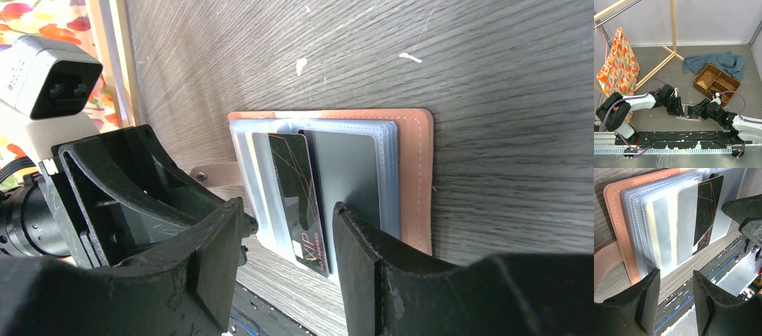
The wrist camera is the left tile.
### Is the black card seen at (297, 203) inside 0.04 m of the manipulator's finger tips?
Yes.

